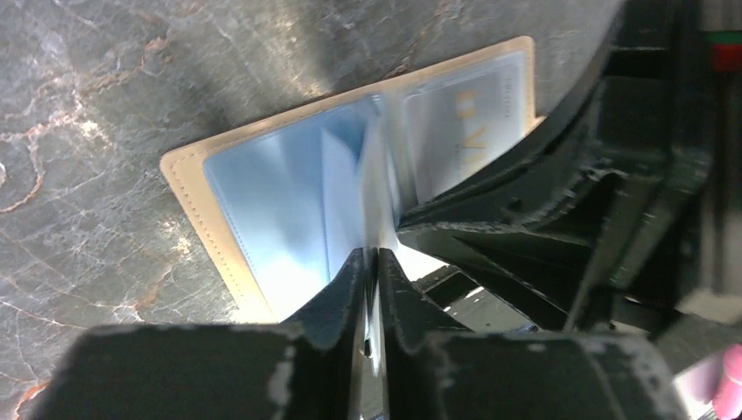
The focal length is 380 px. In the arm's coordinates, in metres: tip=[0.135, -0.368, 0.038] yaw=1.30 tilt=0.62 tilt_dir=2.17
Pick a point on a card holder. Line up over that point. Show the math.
Card holder: pixel (274, 185)
Where the gripper would land: (357, 241)
Gap right in the picture ≈ -0.031 m
Gap up in the picture ≈ 0.028 m
Picture right, in the arm's axes = (cos(yaw), sin(yaw)) = (cos(1.30), sin(1.30)) = (0.267, 0.964)
Picture up, in the arm's axes = (-sin(yaw), cos(yaw)) = (-0.964, 0.267)
Move = gap right × picture right + gap up × picture up = -0.031 × (0.267, 0.964) + 0.028 × (-0.964, 0.267) = (-0.035, -0.022) m
Target = tip + move = (0.135, -0.368) + (-0.035, -0.022) = (0.100, -0.390) m
Length of the move = √((-0.035)² + (-0.022)²) = 0.041 m
Lined up before the move (within 0.02 m)? 0.041 ≥ 0.02, so no
